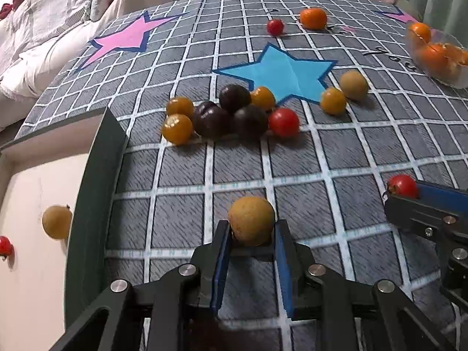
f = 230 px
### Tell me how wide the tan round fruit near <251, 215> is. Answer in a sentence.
From the image, the width of the tan round fruit near <251, 215> is estimated at 2.3 cm.

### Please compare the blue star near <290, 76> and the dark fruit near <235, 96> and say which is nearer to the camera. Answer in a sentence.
Of the dark fruit near <235, 96> and the blue star near <290, 76>, the one nearer the lens is the dark fruit.

